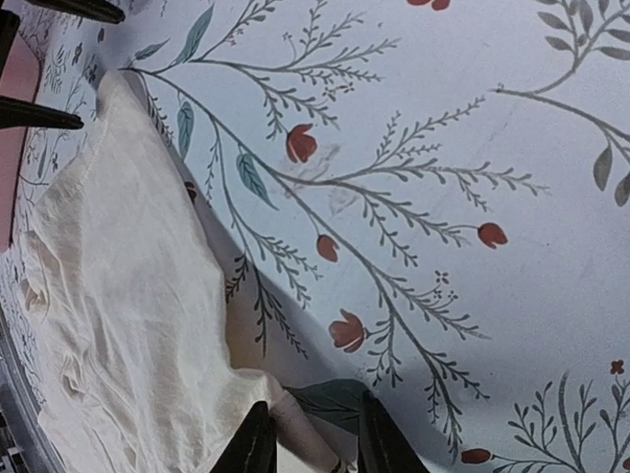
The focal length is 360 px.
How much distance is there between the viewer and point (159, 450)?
0.420 ft

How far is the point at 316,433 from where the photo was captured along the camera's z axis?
0.322 ft

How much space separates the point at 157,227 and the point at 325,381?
0.090 metres

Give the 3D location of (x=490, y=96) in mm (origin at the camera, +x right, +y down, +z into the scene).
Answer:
(43, -34, 75)

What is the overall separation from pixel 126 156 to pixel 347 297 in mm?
122

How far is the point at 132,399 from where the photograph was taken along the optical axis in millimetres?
148

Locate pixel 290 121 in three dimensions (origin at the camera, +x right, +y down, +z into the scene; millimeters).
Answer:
(-7, -34, 103)

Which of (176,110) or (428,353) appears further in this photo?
(176,110)

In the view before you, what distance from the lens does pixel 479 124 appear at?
7.7 centimetres

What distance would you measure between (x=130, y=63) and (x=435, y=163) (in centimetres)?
15.6

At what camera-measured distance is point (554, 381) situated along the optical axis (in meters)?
0.070

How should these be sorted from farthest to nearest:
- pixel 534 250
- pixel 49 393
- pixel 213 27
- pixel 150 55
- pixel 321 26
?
pixel 49 393 → pixel 150 55 → pixel 213 27 → pixel 321 26 → pixel 534 250

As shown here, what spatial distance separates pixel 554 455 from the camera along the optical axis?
6.8 centimetres

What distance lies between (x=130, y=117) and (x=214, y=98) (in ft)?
0.185

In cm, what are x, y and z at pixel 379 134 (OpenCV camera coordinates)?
(1.7, -2.7, 9.0)

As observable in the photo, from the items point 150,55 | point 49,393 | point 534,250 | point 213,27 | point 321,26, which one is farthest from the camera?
point 49,393

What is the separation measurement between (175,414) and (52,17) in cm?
36.0

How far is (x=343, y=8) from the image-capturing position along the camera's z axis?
0.092 m

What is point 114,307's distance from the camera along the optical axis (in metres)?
0.153

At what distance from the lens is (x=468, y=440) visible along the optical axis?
8.1 centimetres

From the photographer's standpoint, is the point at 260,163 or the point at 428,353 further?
the point at 260,163

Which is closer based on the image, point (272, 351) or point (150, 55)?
point (272, 351)

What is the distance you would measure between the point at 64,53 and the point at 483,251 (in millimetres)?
303
